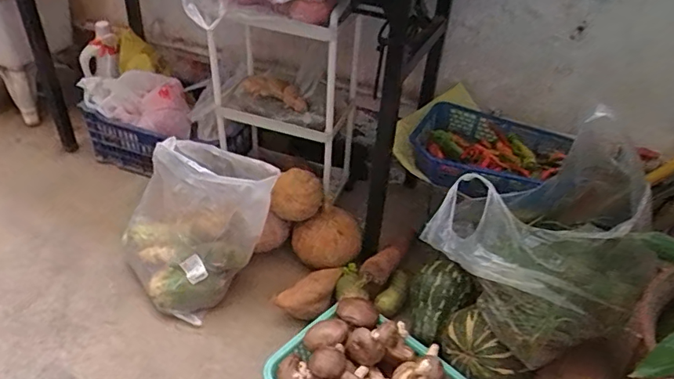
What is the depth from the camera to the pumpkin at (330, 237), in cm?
110.6
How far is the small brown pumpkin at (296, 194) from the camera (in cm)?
107.9
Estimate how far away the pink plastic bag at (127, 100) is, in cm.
132.8
